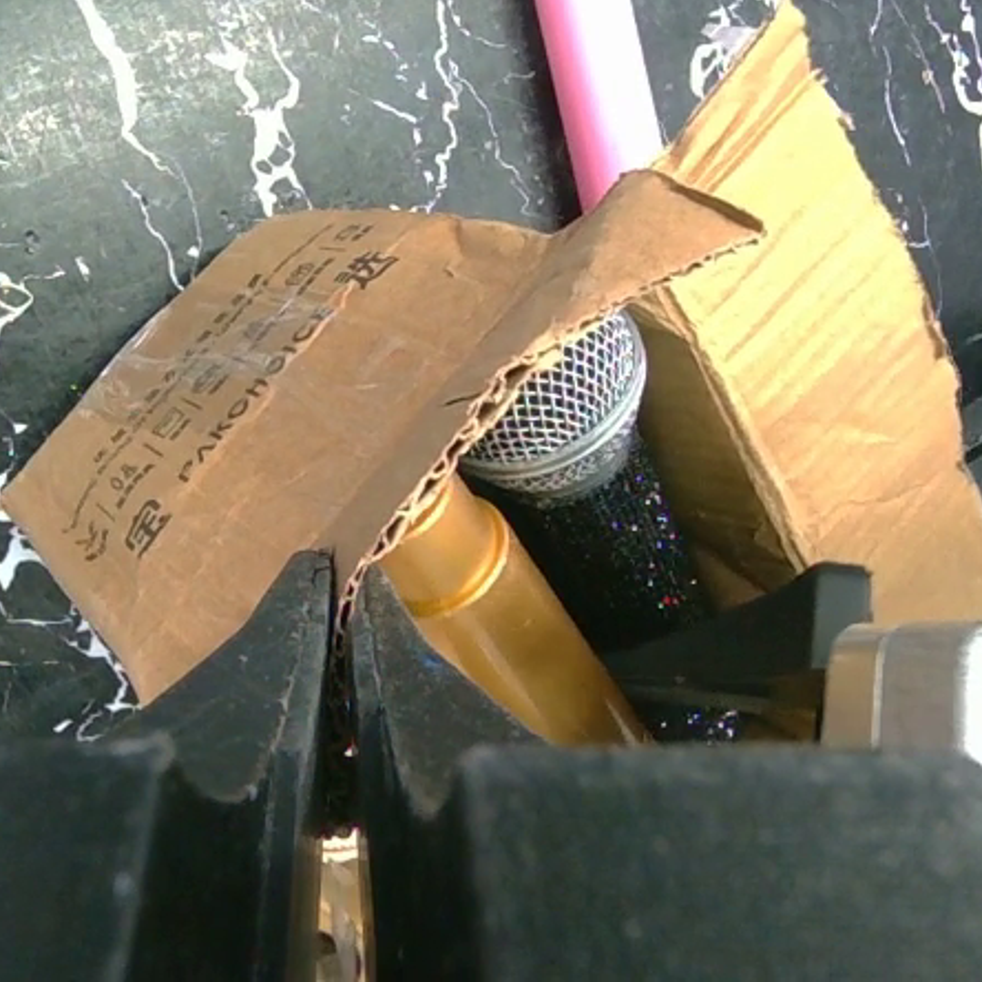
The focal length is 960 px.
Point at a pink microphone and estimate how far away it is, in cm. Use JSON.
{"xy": [620, 107], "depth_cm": 34.1}
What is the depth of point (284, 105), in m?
0.327
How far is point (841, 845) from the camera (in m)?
0.032
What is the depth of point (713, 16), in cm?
38.1
